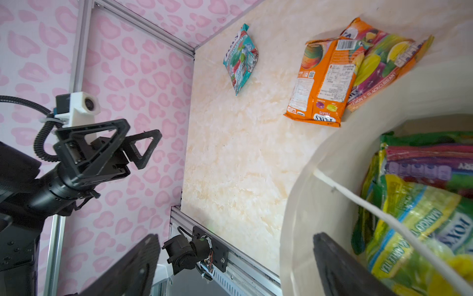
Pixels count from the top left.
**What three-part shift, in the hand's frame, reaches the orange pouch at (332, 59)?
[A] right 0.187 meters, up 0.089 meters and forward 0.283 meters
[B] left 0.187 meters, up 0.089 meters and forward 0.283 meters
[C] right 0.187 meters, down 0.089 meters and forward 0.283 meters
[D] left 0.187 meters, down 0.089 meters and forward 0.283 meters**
A

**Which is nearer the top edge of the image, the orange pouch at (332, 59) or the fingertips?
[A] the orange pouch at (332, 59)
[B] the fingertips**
A

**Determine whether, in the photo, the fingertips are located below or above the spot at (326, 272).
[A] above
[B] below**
A

